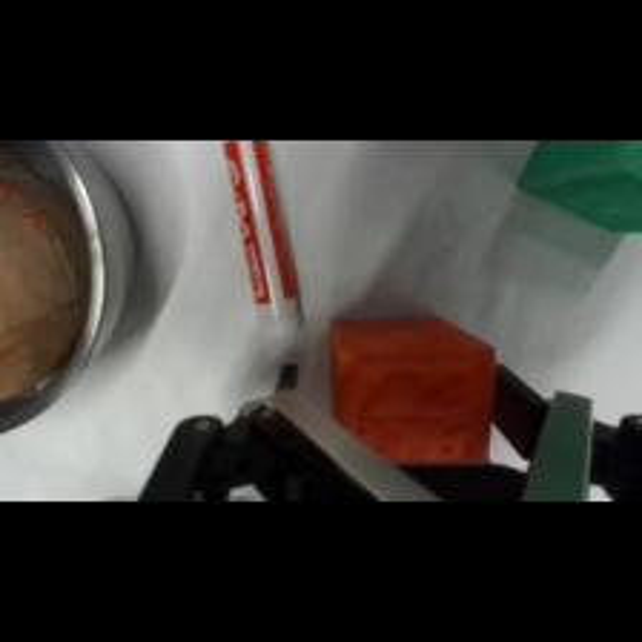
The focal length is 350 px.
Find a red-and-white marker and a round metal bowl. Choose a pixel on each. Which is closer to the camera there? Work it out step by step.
Red-and-white marker: pixel (273, 279), depth ≈ 14.7 cm
Round metal bowl: pixel (110, 245), depth ≈ 12.1 cm
Comparison: 12.1 < 14.7
Answer: round metal bowl
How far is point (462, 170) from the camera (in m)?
0.155
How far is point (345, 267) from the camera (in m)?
0.163
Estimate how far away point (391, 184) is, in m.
0.155
